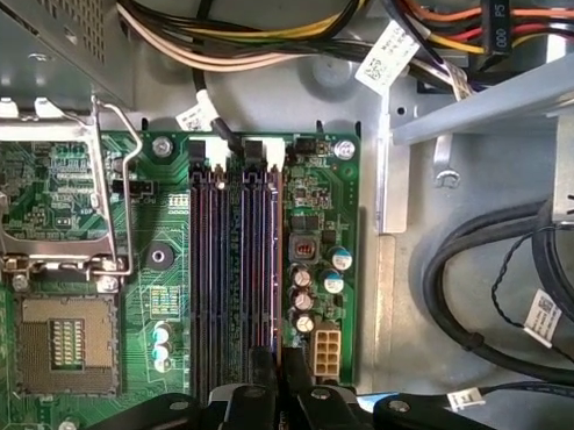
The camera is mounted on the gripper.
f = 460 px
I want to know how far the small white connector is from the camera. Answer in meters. about 0.179 m
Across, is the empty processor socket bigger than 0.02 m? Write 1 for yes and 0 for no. 1
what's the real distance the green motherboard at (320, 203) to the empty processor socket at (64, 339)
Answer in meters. about 0.118 m
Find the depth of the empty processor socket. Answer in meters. about 0.188 m
